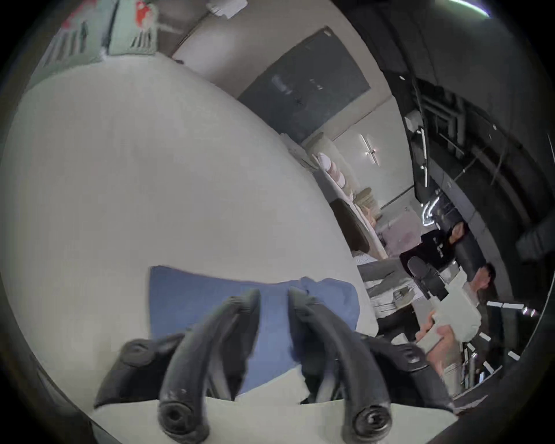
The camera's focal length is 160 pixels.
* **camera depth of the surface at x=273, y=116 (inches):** 96
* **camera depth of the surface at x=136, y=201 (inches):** 6
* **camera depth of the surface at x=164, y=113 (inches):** 11
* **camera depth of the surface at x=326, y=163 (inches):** 109
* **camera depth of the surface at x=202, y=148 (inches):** 13
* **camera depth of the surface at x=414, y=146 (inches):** 123
